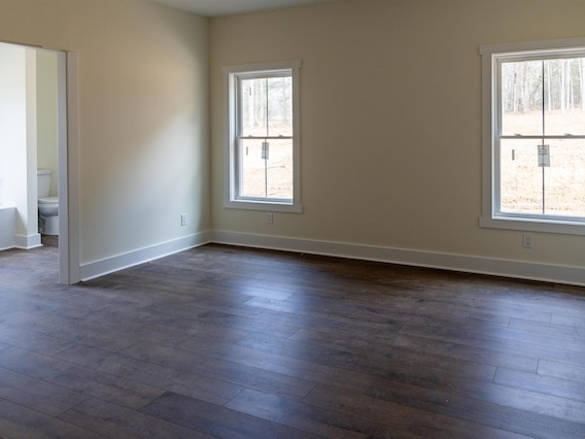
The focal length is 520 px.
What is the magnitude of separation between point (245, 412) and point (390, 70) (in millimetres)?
3837

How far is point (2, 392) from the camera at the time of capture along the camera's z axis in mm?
2581

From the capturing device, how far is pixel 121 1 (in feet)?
16.2

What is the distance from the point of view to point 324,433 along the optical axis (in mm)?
2199

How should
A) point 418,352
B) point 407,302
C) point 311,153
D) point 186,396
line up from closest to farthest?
point 186,396, point 418,352, point 407,302, point 311,153

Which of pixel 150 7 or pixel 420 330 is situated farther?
pixel 150 7

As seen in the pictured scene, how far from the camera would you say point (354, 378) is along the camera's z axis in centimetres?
272

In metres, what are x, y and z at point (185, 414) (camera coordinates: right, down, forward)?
(-0.48, 0.88, 2.36)

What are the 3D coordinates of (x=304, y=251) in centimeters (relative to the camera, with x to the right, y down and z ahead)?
(13, 36, 583)

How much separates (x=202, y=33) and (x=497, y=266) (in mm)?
4153

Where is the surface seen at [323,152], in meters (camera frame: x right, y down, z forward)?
(0.34, -0.73, 5.63)

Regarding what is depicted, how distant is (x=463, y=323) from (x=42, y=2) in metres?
4.07

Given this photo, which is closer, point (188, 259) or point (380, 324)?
point (380, 324)

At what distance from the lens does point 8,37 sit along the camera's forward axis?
3.96 metres

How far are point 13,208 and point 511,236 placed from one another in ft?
17.9

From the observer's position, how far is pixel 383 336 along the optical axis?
3.32 metres

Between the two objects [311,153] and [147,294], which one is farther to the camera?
[311,153]

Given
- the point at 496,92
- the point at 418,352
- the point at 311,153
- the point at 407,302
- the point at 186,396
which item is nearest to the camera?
the point at 186,396

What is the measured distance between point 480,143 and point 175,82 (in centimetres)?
327

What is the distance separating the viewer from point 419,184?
202 inches

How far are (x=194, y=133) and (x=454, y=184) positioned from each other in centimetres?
301

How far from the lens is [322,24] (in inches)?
215

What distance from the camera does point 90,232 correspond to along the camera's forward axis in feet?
15.8
